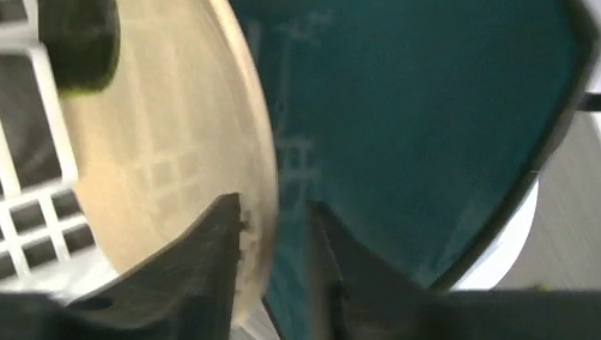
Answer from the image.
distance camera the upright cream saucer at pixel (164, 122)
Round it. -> about 0.17 meters
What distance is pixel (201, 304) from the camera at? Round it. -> about 0.09 meters
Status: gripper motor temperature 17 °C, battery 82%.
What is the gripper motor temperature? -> The gripper motor temperature is 17 °C.
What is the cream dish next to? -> The cream dish is next to the dark teal dish and the white rack.
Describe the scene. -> A cream round dish stands beside a white rack with a grid of openings, and a large dark teal dish with a dark rim is next to it. Something white and rounded shows behind the teal dish, and a dark green item is at the top left. Blurry dark gripper fingers reach in from the bottom.
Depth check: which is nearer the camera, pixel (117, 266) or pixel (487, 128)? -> pixel (487, 128)
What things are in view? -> Cream dish, dark teal dish, white rack, dark green item, white rounded object, gripper fingers
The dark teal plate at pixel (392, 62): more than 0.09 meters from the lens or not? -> yes
